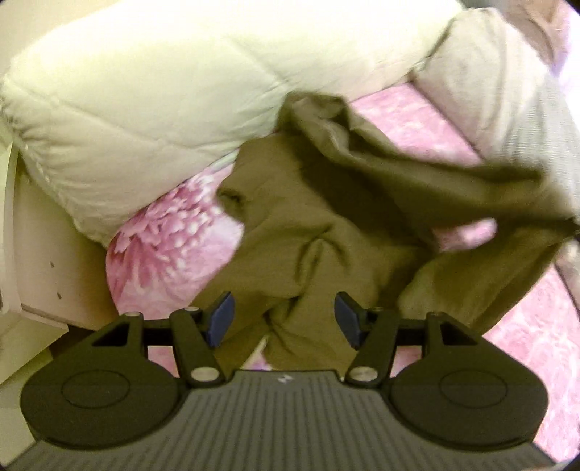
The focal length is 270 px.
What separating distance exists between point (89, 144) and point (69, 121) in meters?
0.05

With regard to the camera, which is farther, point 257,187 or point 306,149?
point 306,149

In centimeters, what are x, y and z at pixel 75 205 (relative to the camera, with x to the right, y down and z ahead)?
(-32.9, -4.1, 33.0)

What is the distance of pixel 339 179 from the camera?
36.3 cm

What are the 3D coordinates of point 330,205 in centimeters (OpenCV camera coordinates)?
(5.6, -3.4, 33.4)

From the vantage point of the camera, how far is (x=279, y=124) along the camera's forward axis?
1.418ft

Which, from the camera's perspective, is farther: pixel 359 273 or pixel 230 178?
pixel 230 178

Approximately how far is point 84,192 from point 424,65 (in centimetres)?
76.6

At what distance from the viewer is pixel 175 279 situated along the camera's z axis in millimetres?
338

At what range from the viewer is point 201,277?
13.34 inches

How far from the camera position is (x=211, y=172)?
0.41 m

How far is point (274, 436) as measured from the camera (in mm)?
42

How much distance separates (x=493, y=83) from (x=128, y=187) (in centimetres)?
75.8

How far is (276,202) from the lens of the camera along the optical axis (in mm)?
341

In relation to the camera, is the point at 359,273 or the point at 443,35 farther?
the point at 443,35

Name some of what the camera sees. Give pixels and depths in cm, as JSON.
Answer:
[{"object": "olive garment", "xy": [326, 232], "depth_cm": 30.1}, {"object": "bed", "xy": [174, 254], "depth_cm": 35.4}, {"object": "white duvet", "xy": [145, 91], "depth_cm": 27.5}]

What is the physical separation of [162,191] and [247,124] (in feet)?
0.56

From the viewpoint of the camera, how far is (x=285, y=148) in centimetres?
40.8
